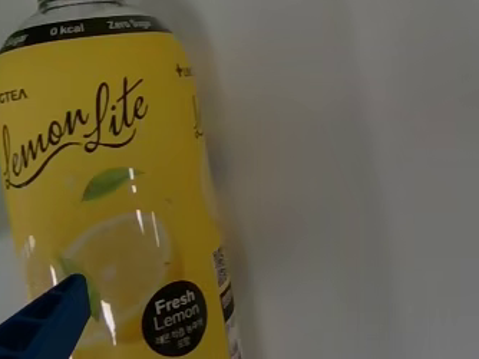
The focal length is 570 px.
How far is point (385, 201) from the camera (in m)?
0.20
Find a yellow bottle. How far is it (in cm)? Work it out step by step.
Position in the image: (99, 144)
Edges: (20, 257), (216, 222)
Apparent size = sqrt((216 - 20)^2 + (257 - 222)^2) = 199 px
True size: about 5.8 cm
Distance from the camera = focal length * true size / apparent size = 570 * 5.8 / 199 = 16.6 cm
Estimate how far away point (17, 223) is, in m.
0.16
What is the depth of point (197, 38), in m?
0.21
